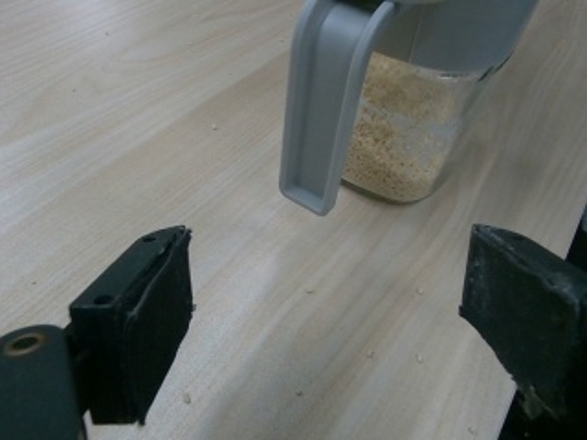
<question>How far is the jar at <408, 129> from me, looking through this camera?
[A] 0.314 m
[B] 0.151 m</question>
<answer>[B]</answer>
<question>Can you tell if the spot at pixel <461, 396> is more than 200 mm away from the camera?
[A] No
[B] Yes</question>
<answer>[A]</answer>
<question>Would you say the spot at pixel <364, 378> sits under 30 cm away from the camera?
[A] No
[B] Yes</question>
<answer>[B]</answer>
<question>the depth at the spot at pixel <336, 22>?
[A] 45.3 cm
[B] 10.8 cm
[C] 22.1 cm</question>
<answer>[B]</answer>
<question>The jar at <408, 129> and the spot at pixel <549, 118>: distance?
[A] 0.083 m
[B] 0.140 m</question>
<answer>[B]</answer>
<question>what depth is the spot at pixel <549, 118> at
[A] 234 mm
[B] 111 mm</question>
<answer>[A]</answer>
